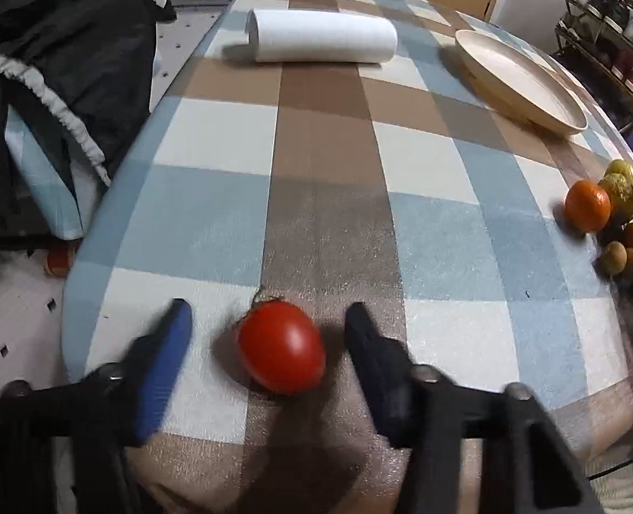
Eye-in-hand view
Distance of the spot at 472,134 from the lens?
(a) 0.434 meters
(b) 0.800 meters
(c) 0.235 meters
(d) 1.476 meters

(c) 0.235 meters

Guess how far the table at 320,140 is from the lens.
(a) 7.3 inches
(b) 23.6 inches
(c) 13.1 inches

(a) 7.3 inches

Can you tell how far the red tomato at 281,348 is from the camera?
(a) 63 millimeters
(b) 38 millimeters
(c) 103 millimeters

(c) 103 millimeters

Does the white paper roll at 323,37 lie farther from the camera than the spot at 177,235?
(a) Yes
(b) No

(a) Yes

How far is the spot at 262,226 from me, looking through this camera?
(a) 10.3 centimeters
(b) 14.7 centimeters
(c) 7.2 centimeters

(b) 14.7 centimeters

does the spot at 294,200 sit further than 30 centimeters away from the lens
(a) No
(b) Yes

(a) No

